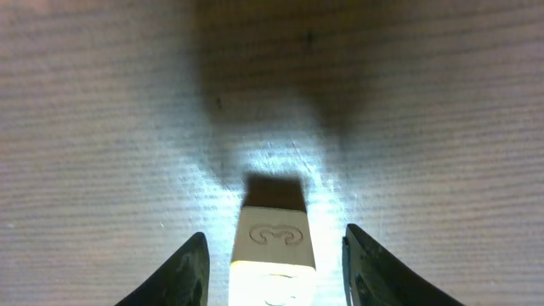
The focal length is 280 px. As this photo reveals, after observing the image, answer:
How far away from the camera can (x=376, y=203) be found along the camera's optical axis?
0.384 ft

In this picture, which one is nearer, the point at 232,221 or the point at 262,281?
the point at 262,281

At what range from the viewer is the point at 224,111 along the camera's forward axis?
102mm

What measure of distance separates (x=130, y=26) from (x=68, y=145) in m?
0.056

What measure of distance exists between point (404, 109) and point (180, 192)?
9.4cm

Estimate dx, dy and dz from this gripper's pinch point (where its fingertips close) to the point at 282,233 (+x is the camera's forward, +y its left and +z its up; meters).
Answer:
(0.009, -0.005, 0.004)

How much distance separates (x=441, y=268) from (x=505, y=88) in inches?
3.40

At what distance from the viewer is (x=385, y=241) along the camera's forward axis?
12.6 centimetres

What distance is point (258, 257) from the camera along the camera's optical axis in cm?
9.3

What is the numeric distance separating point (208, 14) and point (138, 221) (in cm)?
9.3

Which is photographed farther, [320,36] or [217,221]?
[217,221]

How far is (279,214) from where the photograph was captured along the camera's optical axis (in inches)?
4.50

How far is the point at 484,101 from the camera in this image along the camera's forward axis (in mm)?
98

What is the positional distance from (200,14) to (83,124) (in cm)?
6.2

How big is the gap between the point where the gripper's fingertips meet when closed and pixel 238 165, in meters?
0.036

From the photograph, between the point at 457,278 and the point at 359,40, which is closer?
the point at 359,40

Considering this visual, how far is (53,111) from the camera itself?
103 millimetres

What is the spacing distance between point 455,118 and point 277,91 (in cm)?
6.6

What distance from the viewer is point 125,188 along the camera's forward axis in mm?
117

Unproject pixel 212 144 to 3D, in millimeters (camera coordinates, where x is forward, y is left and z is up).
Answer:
(108, 22, 3)

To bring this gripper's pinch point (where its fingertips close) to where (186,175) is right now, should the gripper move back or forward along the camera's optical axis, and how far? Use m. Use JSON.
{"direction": "forward", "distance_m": 0.019}

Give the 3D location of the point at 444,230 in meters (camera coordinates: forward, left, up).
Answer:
(0.122, -0.079, -0.035)

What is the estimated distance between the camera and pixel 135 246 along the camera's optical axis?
131 millimetres

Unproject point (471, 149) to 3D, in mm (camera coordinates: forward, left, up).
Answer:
(106, -78, 1)

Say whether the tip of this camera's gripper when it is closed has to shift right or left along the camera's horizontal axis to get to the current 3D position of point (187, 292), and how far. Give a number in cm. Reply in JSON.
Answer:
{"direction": "left", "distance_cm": 2.2}
